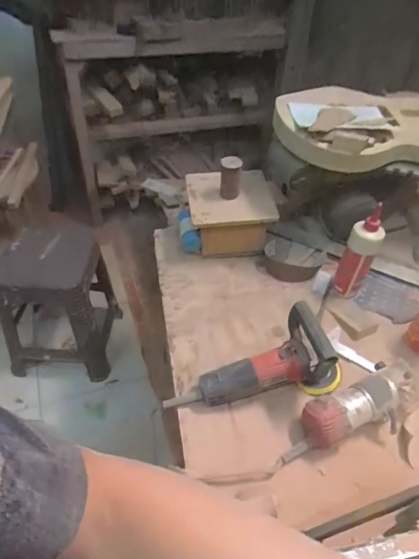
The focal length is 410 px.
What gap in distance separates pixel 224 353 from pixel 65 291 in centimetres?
66.9

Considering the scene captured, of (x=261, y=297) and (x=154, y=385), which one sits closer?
(x=261, y=297)

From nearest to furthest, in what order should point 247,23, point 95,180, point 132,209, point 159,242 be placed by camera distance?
point 159,242 → point 247,23 → point 95,180 → point 132,209

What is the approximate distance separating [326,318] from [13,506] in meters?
0.812

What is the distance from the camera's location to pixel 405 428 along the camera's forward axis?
0.744 m

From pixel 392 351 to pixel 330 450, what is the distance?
282mm

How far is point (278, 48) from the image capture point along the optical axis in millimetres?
1645

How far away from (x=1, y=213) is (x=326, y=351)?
53.36 inches

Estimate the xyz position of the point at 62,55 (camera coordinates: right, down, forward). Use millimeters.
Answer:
(-530, -807, 1493)

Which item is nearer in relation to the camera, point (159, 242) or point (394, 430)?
point (394, 430)

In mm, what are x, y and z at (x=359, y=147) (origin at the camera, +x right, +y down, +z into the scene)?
(299, -263, 826)

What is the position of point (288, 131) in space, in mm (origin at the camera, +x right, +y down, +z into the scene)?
(166, -309, 865)

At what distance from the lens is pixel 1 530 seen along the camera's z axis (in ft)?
0.720

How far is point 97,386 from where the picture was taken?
1545mm

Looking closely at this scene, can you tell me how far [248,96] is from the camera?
6.121 feet

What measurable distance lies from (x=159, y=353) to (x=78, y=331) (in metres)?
0.356

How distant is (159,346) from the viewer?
1679 mm

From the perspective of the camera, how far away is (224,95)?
75.16 inches

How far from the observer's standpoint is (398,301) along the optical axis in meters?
0.973

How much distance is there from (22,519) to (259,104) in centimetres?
198.4

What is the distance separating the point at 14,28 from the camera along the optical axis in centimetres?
140.7

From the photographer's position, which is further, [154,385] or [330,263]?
[154,385]

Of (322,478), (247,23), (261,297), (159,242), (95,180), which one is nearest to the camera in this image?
(322,478)
